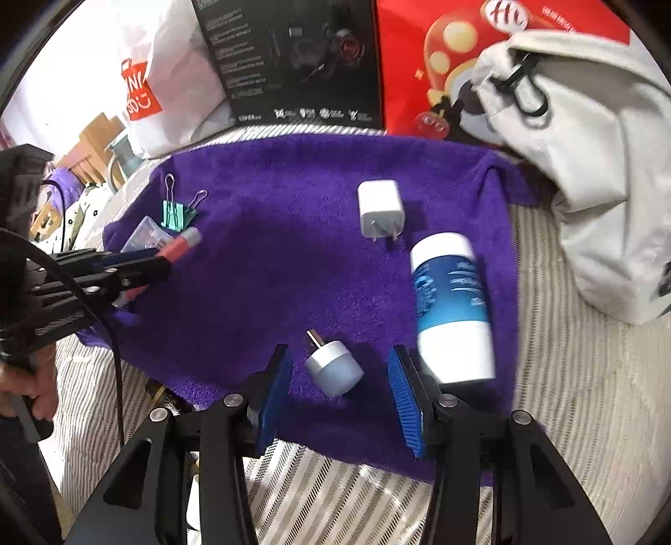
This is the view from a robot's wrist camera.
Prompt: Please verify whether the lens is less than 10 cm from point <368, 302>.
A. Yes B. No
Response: B.

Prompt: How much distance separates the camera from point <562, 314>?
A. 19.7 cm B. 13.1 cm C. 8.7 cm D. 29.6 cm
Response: B.

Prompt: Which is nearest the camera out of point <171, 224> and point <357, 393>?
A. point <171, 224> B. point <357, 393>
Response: B.

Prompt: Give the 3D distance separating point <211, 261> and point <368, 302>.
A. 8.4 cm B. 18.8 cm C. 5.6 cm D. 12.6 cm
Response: D.

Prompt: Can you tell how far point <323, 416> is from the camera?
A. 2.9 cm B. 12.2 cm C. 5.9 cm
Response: B.

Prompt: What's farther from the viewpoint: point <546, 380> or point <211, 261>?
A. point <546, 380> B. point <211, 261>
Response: B.

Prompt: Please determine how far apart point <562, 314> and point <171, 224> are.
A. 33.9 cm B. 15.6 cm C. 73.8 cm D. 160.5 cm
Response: A.

